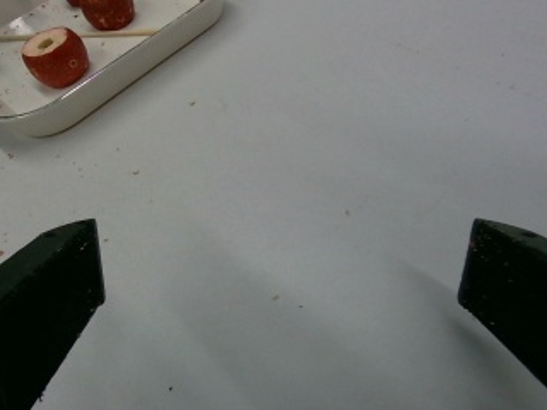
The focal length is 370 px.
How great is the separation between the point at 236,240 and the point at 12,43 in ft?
0.698

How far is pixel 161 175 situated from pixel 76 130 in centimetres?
5.9

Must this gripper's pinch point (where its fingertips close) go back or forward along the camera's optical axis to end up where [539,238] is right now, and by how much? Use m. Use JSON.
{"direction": "back", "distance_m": 0.037}

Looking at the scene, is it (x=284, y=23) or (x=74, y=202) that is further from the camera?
(x=284, y=23)

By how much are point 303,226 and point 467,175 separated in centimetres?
5.9

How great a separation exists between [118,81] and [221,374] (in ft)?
0.469

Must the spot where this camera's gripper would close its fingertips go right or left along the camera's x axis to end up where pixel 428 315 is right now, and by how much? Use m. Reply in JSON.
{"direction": "right", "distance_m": 0.043}

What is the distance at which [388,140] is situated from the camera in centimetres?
14.6

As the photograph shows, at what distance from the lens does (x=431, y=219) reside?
124mm

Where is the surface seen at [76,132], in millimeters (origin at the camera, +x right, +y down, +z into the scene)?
(-95, -35, 171)

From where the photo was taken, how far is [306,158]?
0.145 meters

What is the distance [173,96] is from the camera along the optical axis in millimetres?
177

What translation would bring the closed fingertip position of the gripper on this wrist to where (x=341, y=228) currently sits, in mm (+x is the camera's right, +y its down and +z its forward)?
(22, 1, 13)

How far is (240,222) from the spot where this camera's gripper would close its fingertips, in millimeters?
23

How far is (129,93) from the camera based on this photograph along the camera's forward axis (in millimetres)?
183

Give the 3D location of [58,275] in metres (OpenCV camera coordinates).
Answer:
(-0.041, 0.014, 0.068)

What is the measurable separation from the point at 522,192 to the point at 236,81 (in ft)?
0.408

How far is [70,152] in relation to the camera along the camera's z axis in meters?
0.163

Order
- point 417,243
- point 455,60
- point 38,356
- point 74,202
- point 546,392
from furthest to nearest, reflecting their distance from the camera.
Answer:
point 455,60, point 74,202, point 417,243, point 546,392, point 38,356

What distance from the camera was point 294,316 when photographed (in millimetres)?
111

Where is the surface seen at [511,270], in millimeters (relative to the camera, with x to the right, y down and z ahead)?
(47, 13, 76)

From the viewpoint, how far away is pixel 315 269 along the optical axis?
0.390ft

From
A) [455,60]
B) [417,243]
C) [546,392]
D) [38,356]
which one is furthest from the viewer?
[455,60]

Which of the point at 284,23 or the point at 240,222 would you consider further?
the point at 284,23

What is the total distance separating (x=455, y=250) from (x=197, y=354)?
0.275ft

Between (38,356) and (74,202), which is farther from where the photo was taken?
(74,202)

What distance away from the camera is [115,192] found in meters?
0.147
